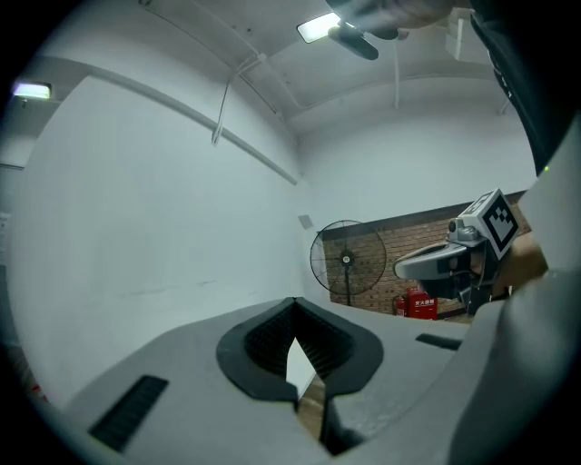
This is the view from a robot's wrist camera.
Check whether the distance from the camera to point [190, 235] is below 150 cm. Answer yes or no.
yes
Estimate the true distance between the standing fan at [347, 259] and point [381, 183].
107 cm
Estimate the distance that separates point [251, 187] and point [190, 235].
68 cm
